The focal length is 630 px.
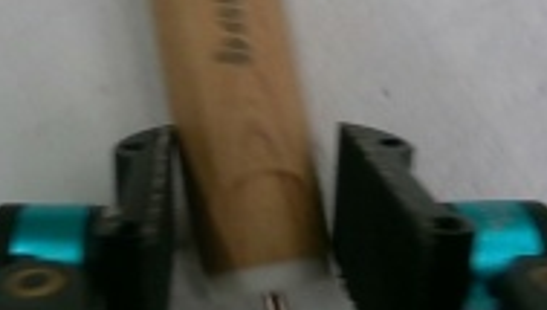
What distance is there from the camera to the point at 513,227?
0.076 m

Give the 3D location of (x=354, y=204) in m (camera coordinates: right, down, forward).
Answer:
(0.011, 0.007, 0.087)

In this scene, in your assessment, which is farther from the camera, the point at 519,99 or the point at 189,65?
the point at 519,99

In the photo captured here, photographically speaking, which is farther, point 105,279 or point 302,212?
point 302,212

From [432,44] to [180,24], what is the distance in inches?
2.05

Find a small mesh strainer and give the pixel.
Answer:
(238, 56)

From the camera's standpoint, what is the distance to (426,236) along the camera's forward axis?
70 mm

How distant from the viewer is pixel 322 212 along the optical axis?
0.092m

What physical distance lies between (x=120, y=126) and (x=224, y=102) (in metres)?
0.033

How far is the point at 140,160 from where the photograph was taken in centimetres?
8.2

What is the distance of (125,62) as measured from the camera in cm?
11.7

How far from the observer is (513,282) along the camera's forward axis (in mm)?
68

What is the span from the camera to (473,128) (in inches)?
4.69

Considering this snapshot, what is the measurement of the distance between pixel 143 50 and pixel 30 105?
0.077 feet

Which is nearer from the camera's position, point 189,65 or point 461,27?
point 189,65

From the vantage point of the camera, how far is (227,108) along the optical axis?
0.088 metres

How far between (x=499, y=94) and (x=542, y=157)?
0.014 metres

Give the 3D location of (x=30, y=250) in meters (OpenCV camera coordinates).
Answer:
(-0.027, 0.011, 0.068)
